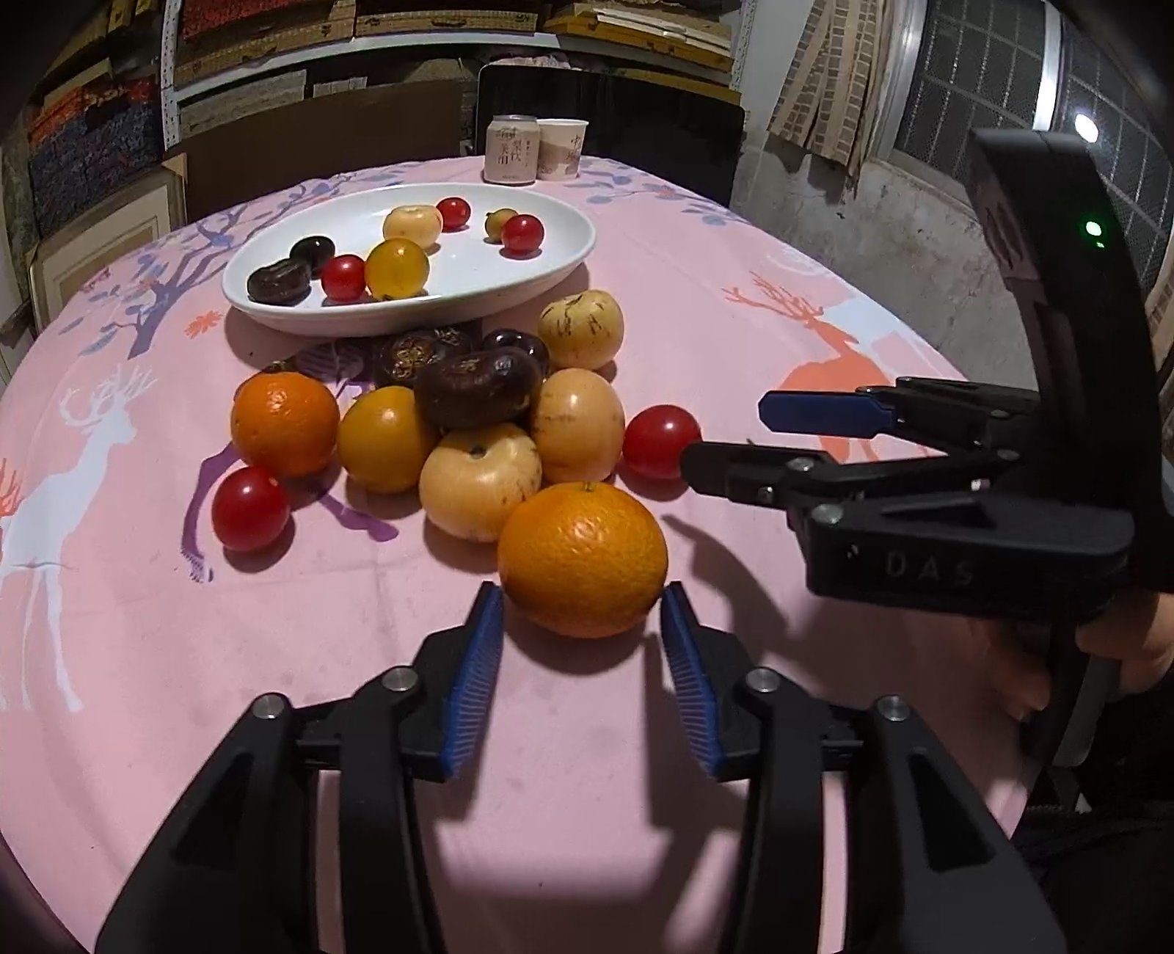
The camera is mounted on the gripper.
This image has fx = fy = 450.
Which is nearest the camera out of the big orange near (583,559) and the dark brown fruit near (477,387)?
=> The big orange
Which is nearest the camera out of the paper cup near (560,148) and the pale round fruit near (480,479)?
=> The pale round fruit
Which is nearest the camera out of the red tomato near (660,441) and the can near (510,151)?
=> The red tomato
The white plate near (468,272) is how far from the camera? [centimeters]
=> About 26.4 centimeters
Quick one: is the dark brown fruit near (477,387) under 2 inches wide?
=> Yes
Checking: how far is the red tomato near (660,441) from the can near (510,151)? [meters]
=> About 0.465 meters
